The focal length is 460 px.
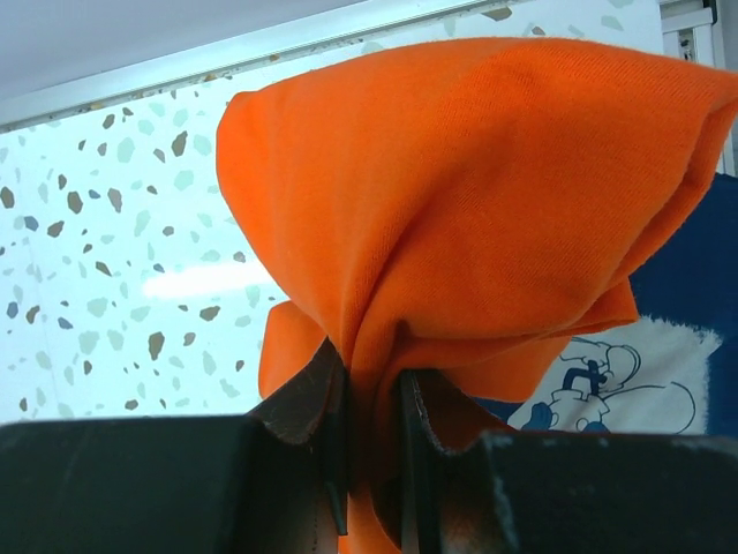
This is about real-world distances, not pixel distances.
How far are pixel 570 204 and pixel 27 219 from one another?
455 millimetres

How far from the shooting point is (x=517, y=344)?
10.9cm

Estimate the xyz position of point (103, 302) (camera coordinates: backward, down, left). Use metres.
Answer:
(-0.380, 0.016, 0.232)

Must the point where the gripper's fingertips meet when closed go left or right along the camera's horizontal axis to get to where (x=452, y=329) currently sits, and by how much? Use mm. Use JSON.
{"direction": "right", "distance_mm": 18}

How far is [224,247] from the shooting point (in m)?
0.351

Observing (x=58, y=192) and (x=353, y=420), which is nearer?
(x=353, y=420)

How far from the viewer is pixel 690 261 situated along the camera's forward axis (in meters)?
0.260

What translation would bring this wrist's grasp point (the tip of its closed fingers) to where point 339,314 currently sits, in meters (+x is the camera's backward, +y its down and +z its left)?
(0.039, -0.011, 0.008)

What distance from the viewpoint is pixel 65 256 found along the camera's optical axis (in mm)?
383

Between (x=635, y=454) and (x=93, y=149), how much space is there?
1.434ft

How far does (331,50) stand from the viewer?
32.1 centimetres

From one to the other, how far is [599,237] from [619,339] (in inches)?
8.32

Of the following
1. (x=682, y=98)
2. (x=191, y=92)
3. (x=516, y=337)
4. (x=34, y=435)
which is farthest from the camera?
(x=191, y=92)

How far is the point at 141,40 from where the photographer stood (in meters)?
0.325

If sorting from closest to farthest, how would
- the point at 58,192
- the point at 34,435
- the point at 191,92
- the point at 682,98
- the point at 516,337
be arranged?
the point at 34,435
the point at 682,98
the point at 516,337
the point at 191,92
the point at 58,192

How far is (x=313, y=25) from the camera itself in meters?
0.325

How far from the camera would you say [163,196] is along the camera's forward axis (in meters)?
0.358

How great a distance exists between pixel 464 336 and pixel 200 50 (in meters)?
0.343

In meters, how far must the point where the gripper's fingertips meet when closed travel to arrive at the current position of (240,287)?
0.229

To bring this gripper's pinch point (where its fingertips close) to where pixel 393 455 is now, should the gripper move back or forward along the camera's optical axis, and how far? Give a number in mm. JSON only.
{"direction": "back", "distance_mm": 42}

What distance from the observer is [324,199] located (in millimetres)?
111

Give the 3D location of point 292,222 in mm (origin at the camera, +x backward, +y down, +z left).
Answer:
(-118, -16, 22)

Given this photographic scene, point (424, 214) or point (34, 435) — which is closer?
point (34, 435)

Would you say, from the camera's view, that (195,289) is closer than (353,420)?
No

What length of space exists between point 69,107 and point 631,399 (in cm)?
47.0

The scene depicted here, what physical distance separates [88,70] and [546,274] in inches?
16.10

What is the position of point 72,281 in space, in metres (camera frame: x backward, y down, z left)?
(-0.384, -0.003, 0.262)
